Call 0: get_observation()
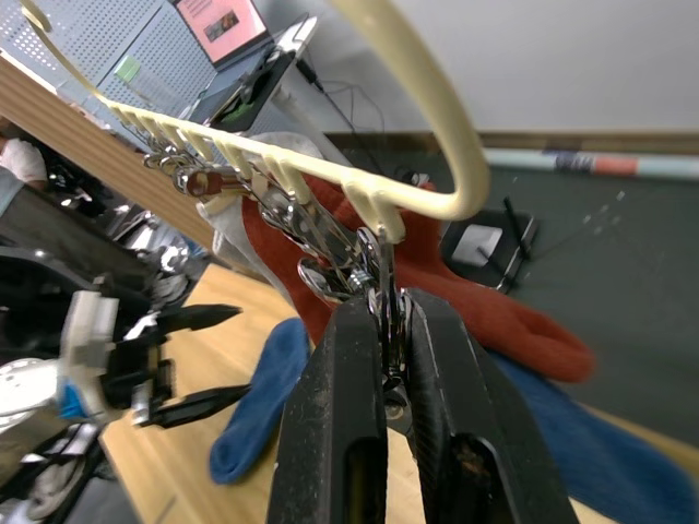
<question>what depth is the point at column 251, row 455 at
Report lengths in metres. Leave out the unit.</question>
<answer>0.404</answer>
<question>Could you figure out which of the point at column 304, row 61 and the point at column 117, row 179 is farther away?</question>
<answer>point at column 304, row 61</answer>
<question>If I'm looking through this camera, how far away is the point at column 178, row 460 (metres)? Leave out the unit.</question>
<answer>0.492</answer>
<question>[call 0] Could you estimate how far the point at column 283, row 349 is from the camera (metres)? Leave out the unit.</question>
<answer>0.455</answer>
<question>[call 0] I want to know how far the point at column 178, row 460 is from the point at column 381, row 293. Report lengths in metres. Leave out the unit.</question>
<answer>0.503</answer>
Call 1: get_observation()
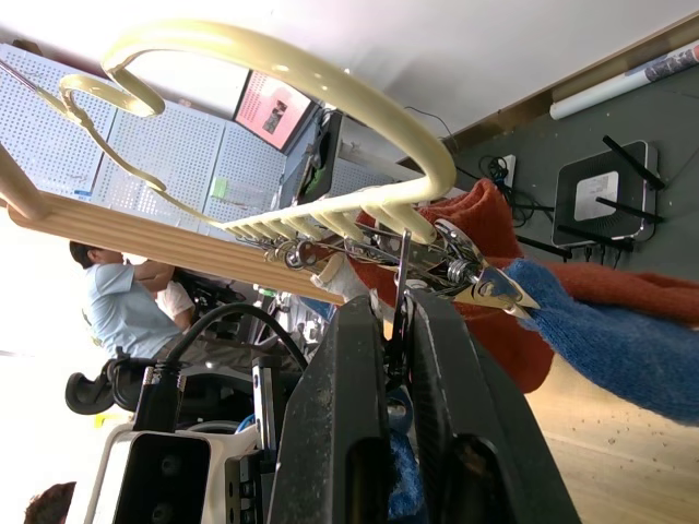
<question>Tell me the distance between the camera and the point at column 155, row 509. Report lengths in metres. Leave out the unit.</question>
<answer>0.156</answer>
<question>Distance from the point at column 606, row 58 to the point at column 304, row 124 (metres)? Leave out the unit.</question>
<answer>0.949</answer>
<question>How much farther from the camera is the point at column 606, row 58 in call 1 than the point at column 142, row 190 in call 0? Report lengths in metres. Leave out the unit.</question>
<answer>0.731</answer>
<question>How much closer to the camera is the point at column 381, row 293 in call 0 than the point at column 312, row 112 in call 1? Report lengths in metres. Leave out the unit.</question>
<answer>1.343</answer>
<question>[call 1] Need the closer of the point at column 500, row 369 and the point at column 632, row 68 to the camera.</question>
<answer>point at column 500, row 369</answer>
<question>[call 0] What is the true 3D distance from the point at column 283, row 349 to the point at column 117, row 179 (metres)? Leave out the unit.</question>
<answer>0.249</answer>
